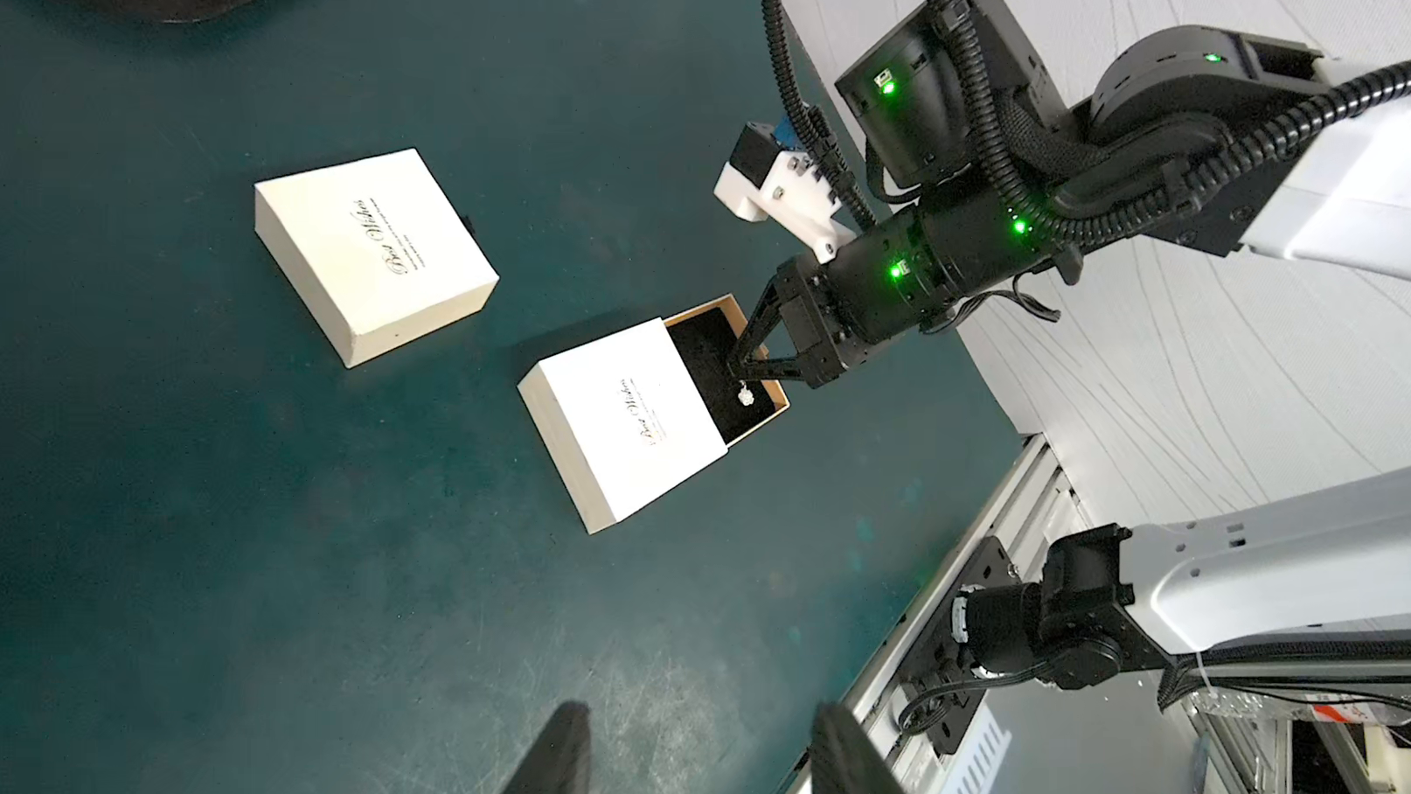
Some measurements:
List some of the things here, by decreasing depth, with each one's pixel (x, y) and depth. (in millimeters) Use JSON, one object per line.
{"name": "white jewelry box", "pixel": [625, 417], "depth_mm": 326}
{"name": "white jewelry box", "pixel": [374, 248], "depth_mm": 279}

